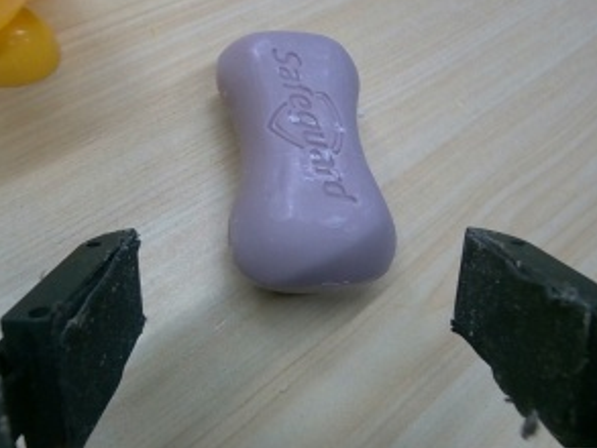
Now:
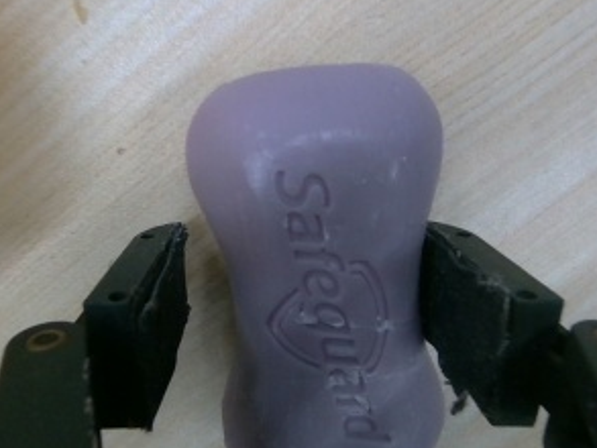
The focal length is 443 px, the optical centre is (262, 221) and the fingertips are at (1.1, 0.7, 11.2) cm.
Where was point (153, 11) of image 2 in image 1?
[196, 36]
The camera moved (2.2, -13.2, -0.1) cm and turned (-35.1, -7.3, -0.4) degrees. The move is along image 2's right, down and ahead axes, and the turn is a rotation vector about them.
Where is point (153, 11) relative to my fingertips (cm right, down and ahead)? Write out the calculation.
Match in image 1: (196, 36)
Lens distortion: small
Without the rotation = (196, 36) rotated by (35.1, 7.3, 0.4) degrees = (232, -473)
Shift in y = -473 − 11 = -484 px
Pixels from centre = -473 − 221 = -694 px
Depth = (focal length × move down − pixels from centre × move ahead) ÷ shift = (443 × (-13.2) − (-694) × (-0.1)) ÷ (-484) = (-5847.6 − 69.4) ÷ (-484) = -5917 ÷ (-484) = 12.2 cm
Right of the camera = (x − centre x) × depth ÷ focal length = (153 − 262) × 12.2 ÷ 443 = -3.0 cm
Down from the camera = (y − centre y) × depth ÷ focal length = (11 − 221) × 12.2 ÷ 443 = -5.8 cm
Offset = (right, down, depth) − fingertips = (-3.0, -5.8, 12.2) − (1.1, 0.7, 11.2) = (-4.1, -6.5, 1.0) cm
Is that point where the fingertips would close? no
